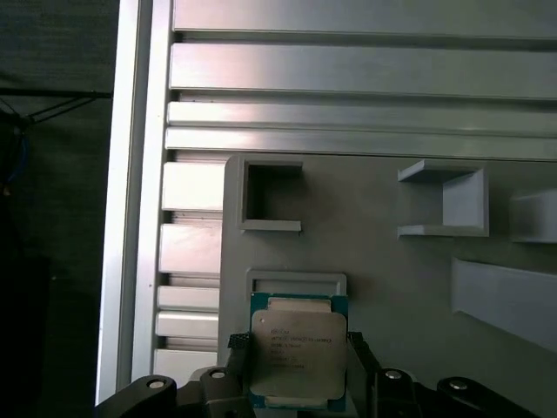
The point at (403, 178) — depth? I need it in millimeters.
204
distance from camera to the grey plastic holder plate @ (392, 286)? I need it in millimeters.
208
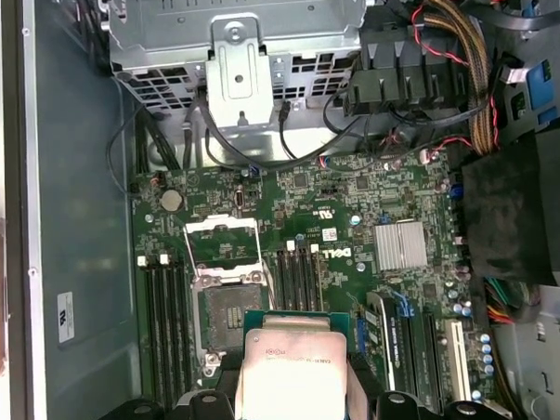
The socket @ (230, 312) — depth? I need it in millimeters.
336
distance from camera to the silver heatsink @ (399, 247)? I need it in millimeters.
338
